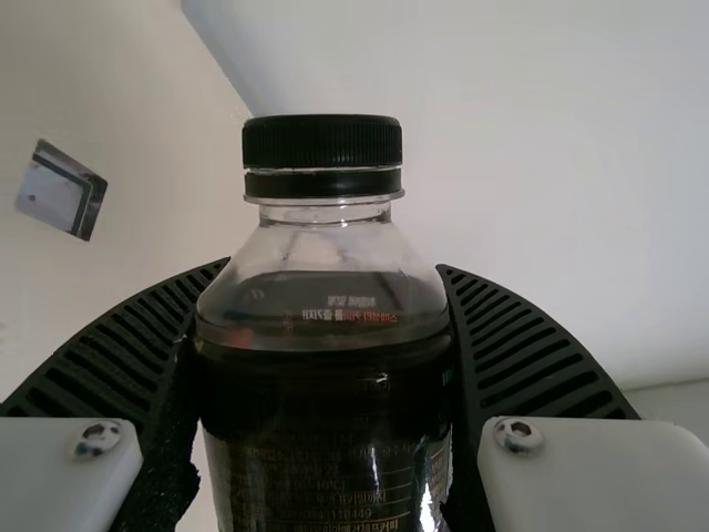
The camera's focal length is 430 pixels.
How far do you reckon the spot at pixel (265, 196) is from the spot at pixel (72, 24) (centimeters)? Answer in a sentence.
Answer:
The distance separating the spot at pixel (265, 196) and the spot at pixel (72, 24) is roughly 31.5 centimeters.
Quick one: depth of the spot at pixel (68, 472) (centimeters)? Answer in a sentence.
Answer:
The spot at pixel (68, 472) is at a depth of 6.3 centimeters.
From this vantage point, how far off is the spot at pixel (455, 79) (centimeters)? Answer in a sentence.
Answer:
Measured from the camera, the spot at pixel (455, 79) is 49.9 centimeters away.
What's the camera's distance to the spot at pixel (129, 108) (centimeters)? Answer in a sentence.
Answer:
The spot at pixel (129, 108) lies at roughly 35.9 centimeters from the camera.
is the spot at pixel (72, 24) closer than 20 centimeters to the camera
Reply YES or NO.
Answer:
NO
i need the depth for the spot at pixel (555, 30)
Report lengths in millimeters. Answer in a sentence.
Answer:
Along the camera's viewing axis, the spot at pixel (555, 30) is 427 millimeters out.
